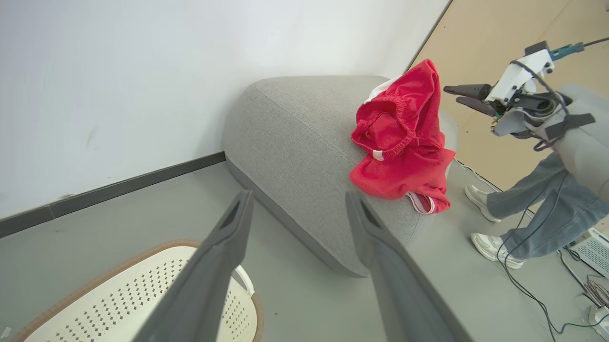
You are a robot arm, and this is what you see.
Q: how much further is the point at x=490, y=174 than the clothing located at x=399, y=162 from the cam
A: 119.5 cm
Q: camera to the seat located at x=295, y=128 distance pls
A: 52.0 cm
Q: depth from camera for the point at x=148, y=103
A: 47.5 cm
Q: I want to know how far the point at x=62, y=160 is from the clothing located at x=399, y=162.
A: 64.3 cm
